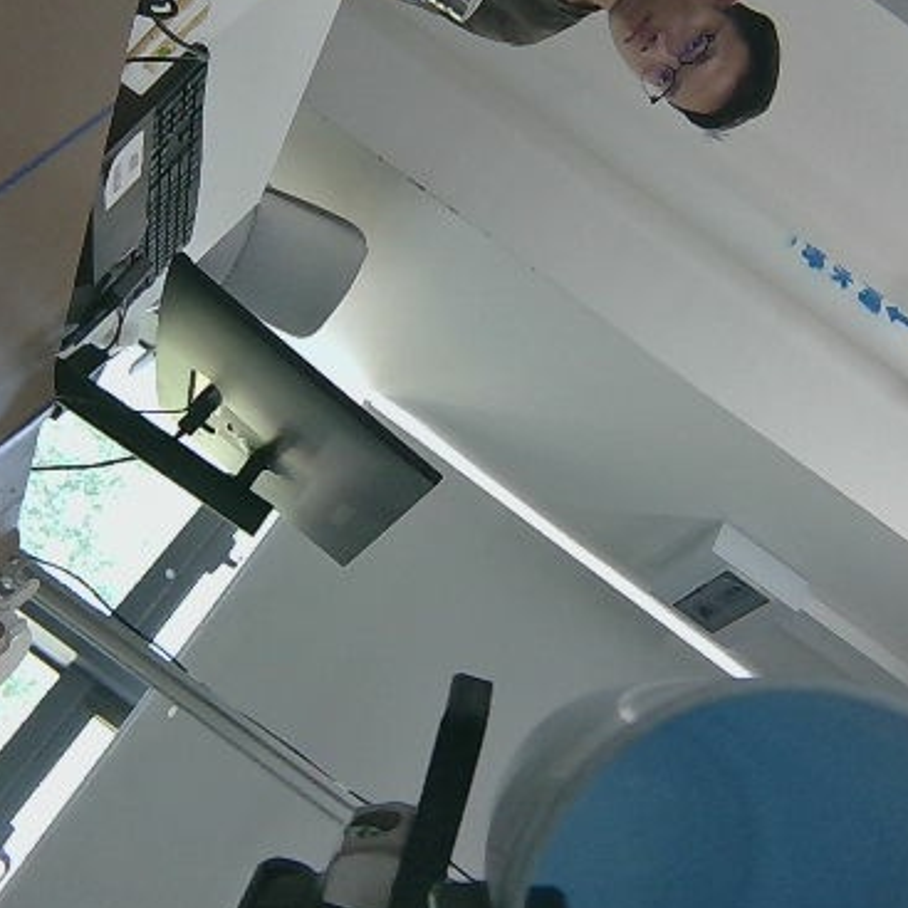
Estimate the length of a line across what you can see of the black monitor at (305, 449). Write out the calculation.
Real span ≈ 31.5 cm
Edges: (158, 325), (392, 523)
Apparent span = sqrt((392 - 158)^2 + (523 - 325)^2) = 307 px
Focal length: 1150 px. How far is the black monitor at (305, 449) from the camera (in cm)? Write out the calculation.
Distance from the camera = focal length * real span / apparent span = 1150 * 31.5 / 307 = 118.0 cm
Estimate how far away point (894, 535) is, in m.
2.42
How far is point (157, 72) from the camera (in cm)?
111.2
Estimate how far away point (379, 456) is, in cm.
105.9
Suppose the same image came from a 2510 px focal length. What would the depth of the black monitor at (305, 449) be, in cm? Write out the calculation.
Distance from the camera = focal length * real span / apparent span = 2510 * 31.5 / 307 = 257.5 cm
